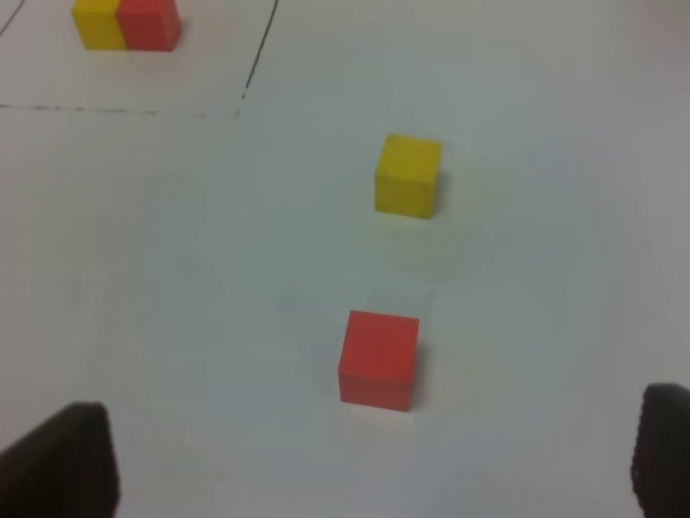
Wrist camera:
Q1. From the red cube at pixel (377, 359), is the yellow cube at pixel (409, 176) down or up in the frame?
A1. Up.

Q2. After a forward step of 30 centimetres, would the gripper's fingertips sit short of the red cube at pixel (377, 359)?
A2. No.

Q3. Looking at the image, are the gripper's fingertips to the left or to the right of the red cube at pixel (377, 359)?
A3. Left.

